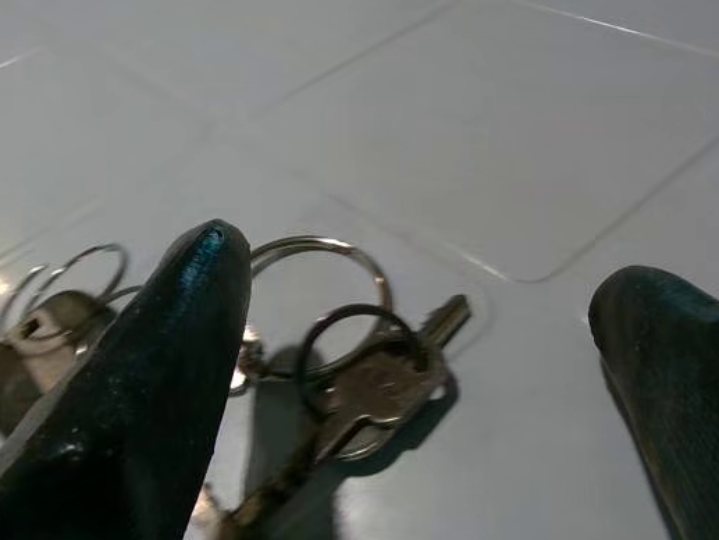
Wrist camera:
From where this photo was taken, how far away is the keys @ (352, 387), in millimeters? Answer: 109 mm
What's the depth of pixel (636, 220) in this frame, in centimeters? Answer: 13.5 cm
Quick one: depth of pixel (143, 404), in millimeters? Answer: 62 mm
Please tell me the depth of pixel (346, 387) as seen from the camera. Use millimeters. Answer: 109 mm
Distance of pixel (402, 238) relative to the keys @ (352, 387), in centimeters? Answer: 4.7 cm
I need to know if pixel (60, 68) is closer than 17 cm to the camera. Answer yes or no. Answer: no
